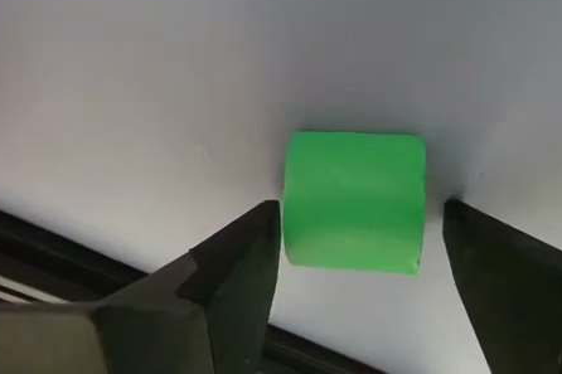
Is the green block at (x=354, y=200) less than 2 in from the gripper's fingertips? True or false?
True.
